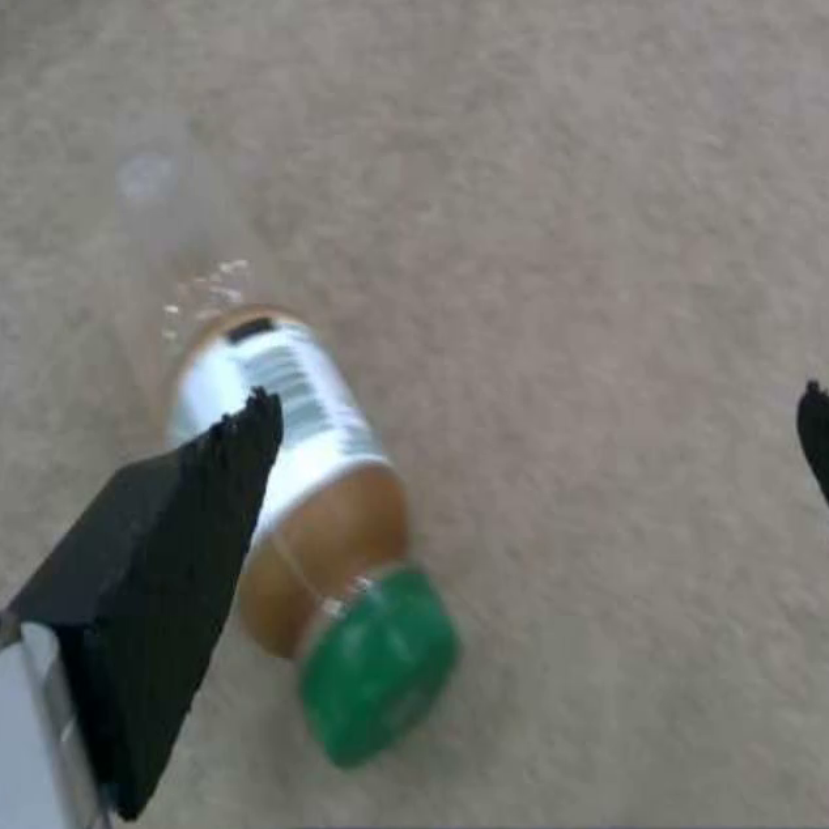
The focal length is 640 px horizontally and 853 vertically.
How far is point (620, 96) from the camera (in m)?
0.283
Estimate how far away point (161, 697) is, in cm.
8.0
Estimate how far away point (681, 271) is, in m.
0.245
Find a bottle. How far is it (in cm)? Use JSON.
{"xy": [336, 598], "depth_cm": 15.6}
